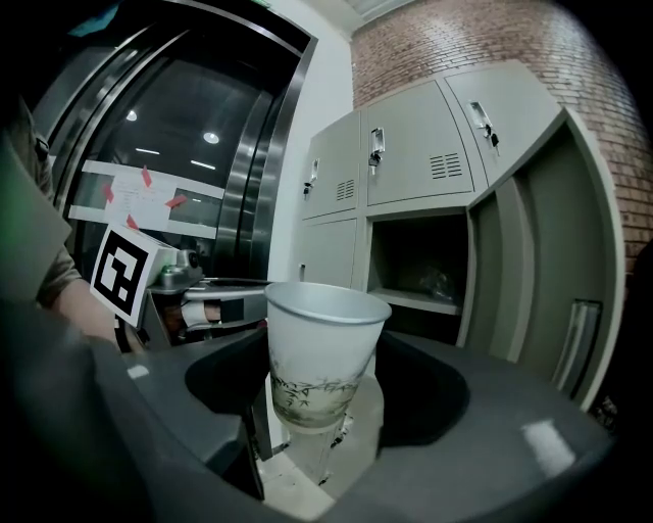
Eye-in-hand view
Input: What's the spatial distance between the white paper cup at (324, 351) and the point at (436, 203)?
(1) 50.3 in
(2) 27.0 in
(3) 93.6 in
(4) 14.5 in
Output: 4
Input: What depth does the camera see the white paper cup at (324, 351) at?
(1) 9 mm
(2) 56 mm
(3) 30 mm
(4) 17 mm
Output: 2
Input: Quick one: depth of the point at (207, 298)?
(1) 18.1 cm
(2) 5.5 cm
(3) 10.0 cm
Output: 3
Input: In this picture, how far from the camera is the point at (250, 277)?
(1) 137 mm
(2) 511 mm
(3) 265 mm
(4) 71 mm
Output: 2
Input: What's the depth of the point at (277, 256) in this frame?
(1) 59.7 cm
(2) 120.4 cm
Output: 1
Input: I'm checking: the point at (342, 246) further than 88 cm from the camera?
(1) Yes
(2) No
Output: 2
